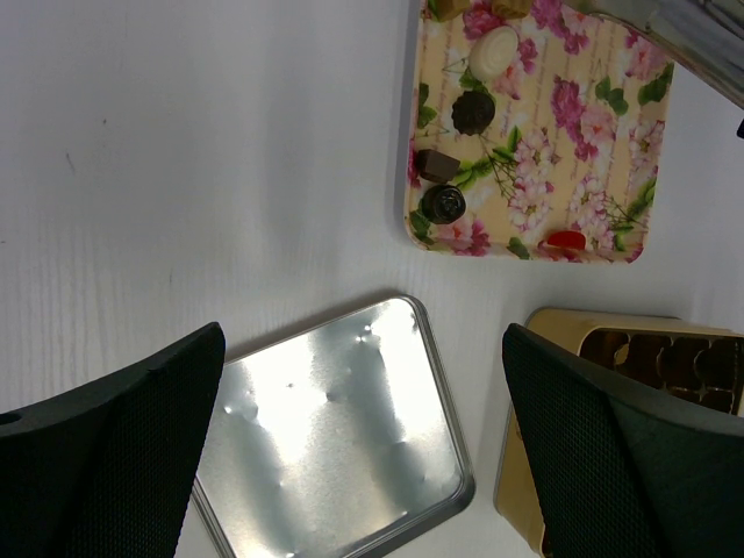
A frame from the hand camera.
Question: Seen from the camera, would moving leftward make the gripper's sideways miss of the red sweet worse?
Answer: yes

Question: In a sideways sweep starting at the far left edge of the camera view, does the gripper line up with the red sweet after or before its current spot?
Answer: after

